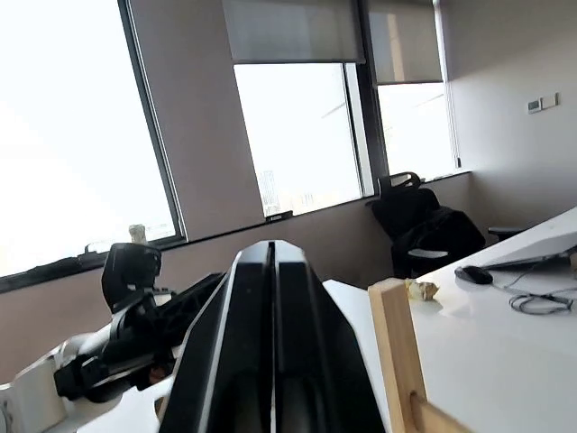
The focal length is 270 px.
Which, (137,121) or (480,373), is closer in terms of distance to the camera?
(480,373)

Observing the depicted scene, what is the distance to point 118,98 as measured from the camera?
1.390 m

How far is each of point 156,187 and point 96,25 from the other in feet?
2.684

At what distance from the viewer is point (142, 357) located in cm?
21.0

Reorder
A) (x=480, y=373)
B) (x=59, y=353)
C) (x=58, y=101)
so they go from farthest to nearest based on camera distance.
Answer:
(x=58, y=101)
(x=480, y=373)
(x=59, y=353)

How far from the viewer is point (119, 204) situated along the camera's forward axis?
4.695ft

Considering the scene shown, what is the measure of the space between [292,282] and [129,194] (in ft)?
5.248

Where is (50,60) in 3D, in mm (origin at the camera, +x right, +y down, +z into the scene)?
(-1080, -816, 1274)

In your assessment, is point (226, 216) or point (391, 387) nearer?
point (391, 387)

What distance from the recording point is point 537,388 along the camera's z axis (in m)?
0.379

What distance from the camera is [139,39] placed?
1.311 metres

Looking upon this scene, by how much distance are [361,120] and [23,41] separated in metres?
1.911

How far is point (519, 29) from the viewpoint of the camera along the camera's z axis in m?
1.670

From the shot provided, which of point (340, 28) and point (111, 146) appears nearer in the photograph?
point (111, 146)

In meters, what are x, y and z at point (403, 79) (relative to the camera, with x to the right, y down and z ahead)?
(0.917, -1.129, 2.019)

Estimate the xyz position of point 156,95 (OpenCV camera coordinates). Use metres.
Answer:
(-0.607, -0.683, 1.360)

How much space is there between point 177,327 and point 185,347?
0.554 ft

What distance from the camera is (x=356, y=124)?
78.23 inches

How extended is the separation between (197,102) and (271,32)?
2.252 ft

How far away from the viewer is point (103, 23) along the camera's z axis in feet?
4.375

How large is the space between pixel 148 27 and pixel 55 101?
56.9 cm

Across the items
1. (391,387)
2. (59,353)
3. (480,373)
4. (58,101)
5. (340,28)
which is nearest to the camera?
(391,387)

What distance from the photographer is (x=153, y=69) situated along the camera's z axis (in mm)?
1345
